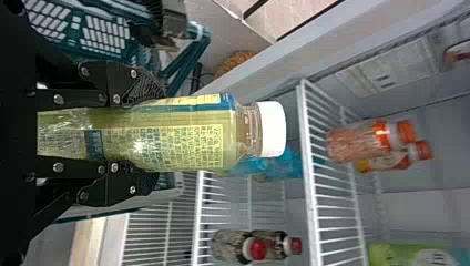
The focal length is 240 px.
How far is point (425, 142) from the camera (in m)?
0.443
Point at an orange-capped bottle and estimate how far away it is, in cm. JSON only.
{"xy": [366, 140], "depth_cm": 38.7}
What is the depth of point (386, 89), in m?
0.495
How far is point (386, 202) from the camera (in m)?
0.578
